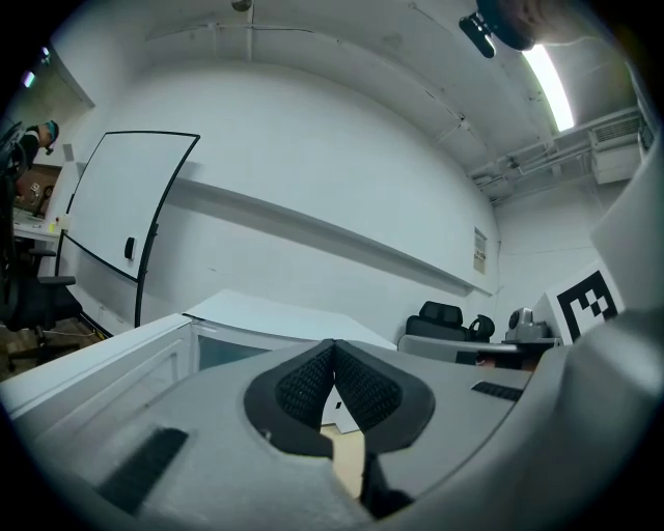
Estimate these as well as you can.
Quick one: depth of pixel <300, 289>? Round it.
From where the picture was taken, pixel <300, 289> is about 101 centimetres away.

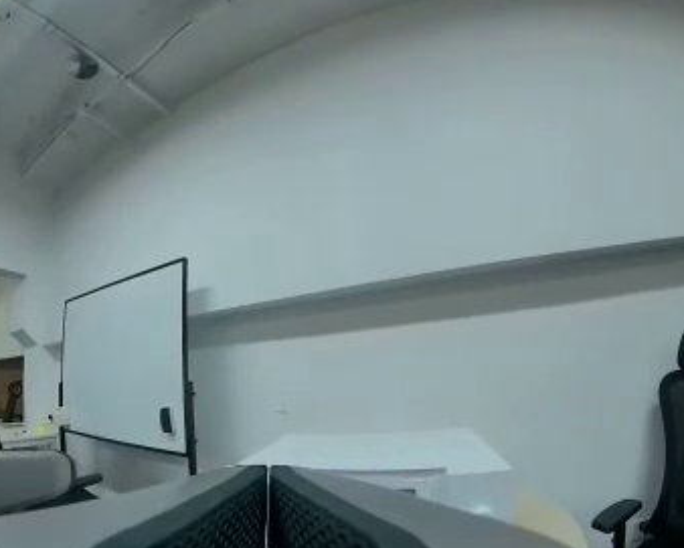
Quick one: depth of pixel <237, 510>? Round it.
From where the picture was taken, pixel <237, 510> is about 7 centimetres away.

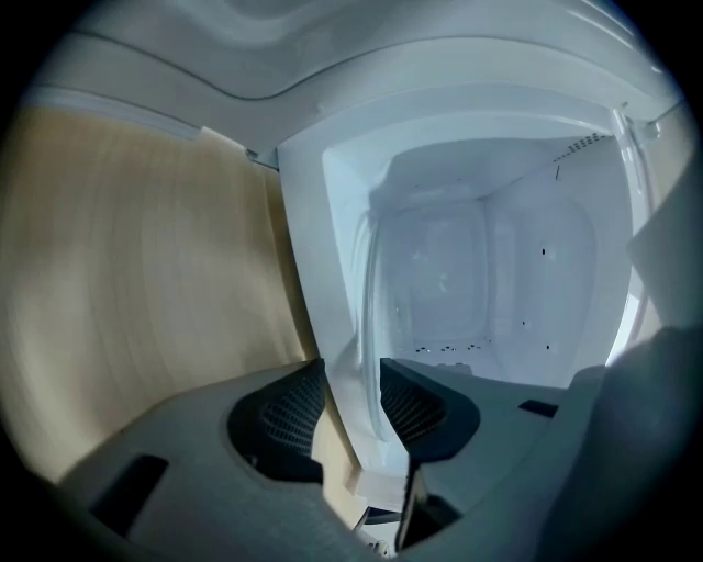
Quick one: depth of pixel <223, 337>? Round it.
From where the picture was taken, pixel <223, 337> is about 7 centimetres away.

